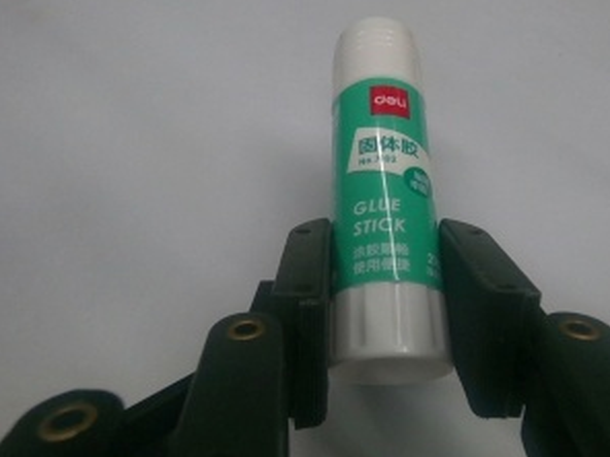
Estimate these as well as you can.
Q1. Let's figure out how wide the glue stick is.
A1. around 0.7 inches

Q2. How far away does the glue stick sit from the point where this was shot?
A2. around 2.8 inches

